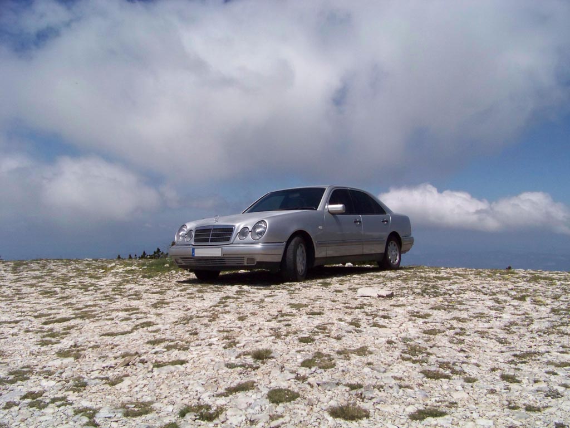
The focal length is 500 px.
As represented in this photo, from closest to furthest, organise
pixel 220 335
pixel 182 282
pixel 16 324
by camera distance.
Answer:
pixel 220 335 < pixel 16 324 < pixel 182 282

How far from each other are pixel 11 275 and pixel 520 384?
31.6ft

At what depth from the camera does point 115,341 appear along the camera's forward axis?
14.5 ft

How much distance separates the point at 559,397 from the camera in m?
3.13

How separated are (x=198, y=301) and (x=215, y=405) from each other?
10.6 ft

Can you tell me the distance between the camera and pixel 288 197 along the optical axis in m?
8.88

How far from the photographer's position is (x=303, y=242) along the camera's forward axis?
309 inches

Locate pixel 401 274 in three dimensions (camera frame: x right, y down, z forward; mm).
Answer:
(2099, 1092, 8992)

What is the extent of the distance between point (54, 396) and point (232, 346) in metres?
1.40

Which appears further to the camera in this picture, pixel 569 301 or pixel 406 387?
pixel 569 301

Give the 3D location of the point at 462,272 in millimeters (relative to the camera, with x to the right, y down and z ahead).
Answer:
(3365, 1115, 9438)

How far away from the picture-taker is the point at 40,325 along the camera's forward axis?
521 cm

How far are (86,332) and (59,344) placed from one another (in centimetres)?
37

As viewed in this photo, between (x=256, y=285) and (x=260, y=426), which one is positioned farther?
(x=256, y=285)

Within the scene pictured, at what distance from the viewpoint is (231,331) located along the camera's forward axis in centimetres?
462

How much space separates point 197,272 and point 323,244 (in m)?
2.15

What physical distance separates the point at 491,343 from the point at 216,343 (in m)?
2.38

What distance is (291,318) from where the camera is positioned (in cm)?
509

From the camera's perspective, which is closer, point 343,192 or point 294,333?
point 294,333

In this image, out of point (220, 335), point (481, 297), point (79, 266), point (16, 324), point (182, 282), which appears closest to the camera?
point (220, 335)

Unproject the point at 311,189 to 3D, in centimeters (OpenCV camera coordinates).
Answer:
(48, -43, 889)

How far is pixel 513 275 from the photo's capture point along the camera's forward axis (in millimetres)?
9078

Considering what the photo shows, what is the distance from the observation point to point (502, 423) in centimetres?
275
